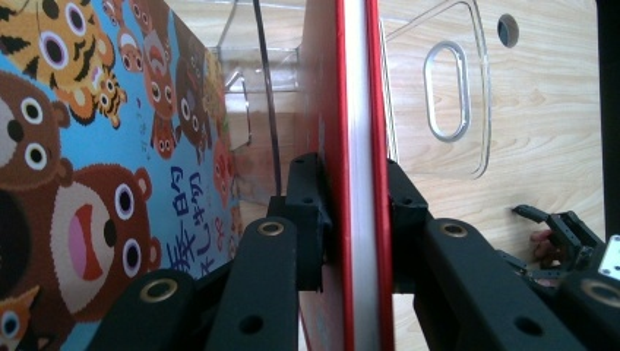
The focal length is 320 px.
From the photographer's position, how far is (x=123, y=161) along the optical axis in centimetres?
10.6

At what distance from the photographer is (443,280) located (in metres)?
0.064

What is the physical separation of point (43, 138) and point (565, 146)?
675mm

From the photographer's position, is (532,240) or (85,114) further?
(532,240)

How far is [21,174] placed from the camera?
0.067 metres

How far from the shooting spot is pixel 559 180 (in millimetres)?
527

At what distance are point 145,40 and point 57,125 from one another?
71 millimetres

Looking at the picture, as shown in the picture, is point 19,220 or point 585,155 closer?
point 19,220

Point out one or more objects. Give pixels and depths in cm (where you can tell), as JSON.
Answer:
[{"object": "clear acrylic rack", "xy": [448, 88]}, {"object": "blue book", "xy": [89, 146], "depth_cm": 9.0}, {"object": "red book", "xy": [354, 110], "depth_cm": 7.9}]

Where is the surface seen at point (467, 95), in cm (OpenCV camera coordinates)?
(12.2, -6.2, 24.5)

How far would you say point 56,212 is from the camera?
0.075 m

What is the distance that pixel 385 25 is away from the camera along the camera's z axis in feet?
1.230

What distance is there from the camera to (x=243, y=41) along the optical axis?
11.99 inches

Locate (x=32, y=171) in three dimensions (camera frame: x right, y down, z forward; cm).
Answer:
(-6.1, -0.1, 7.0)

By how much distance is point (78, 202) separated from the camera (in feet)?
0.271

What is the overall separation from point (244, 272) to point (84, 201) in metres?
0.055

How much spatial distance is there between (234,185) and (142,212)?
0.175 meters

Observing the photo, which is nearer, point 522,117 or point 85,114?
point 85,114
